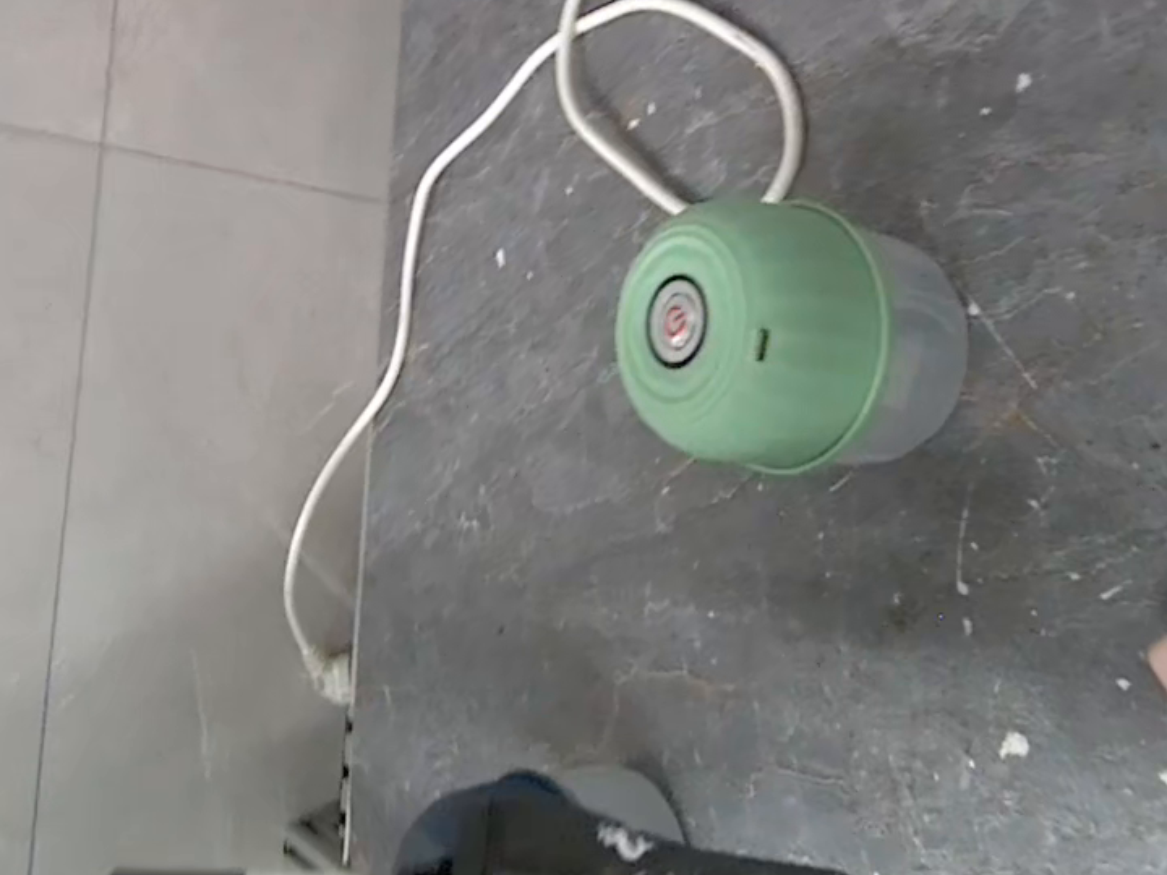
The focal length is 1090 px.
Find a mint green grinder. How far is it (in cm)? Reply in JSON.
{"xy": [791, 332], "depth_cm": 33.4}
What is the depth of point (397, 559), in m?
0.72
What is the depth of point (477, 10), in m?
0.70
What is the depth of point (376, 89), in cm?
86.3
